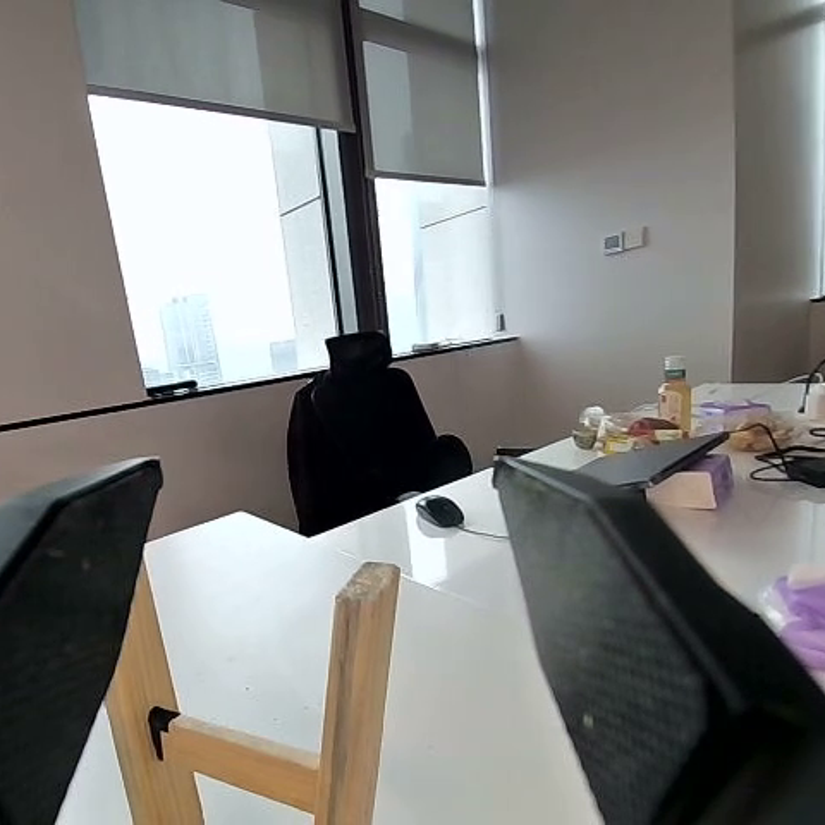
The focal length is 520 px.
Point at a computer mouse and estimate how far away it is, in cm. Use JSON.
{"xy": [437, 511], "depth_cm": 89.9}
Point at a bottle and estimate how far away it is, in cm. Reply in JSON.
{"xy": [674, 396], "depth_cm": 116.6}
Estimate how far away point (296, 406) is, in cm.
164.9
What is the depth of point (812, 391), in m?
1.14
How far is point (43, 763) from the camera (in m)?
0.07
